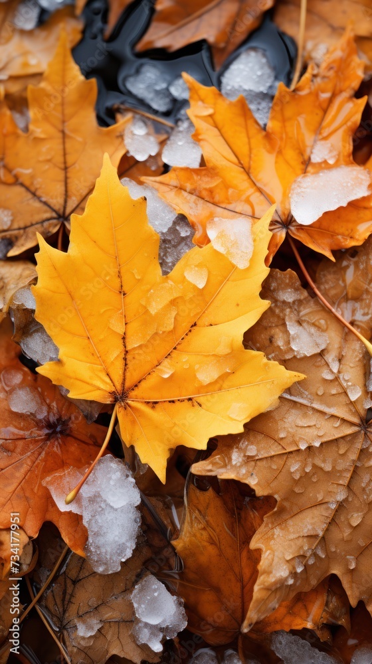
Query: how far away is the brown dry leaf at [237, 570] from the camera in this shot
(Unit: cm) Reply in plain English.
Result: In this image, the depth of the brown dry leaf at [237, 570] is roughly 22.2 centimeters.
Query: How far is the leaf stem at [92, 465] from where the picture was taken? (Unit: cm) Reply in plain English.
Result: The range from the camera to the leaf stem at [92, 465] is 21.2 centimeters.
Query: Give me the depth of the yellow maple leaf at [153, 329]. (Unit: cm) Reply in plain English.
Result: Along the camera's viewing axis, the yellow maple leaf at [153, 329] is 20.2 centimeters out.
